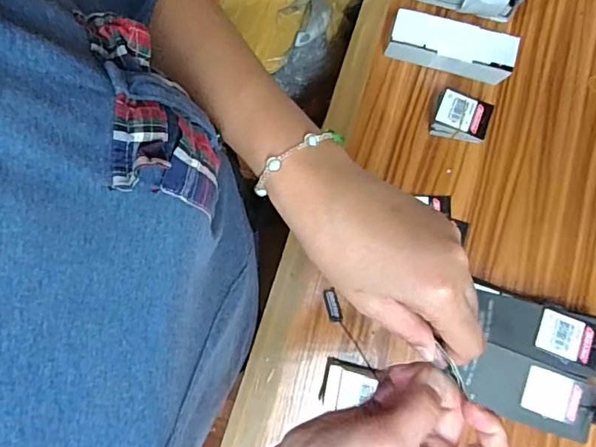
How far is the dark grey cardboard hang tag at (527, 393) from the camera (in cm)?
44.1
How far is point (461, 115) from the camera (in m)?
0.48
